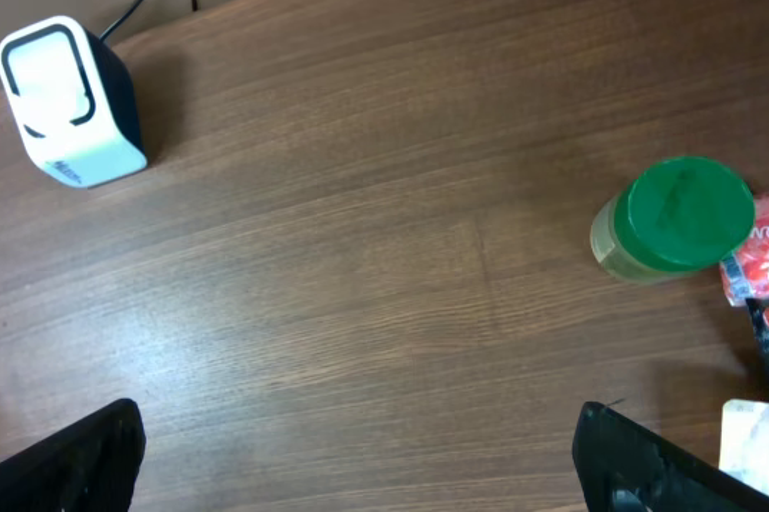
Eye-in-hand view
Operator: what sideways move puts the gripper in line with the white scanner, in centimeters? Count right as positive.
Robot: -24.9
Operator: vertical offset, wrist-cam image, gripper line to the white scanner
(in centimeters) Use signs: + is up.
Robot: 3.7
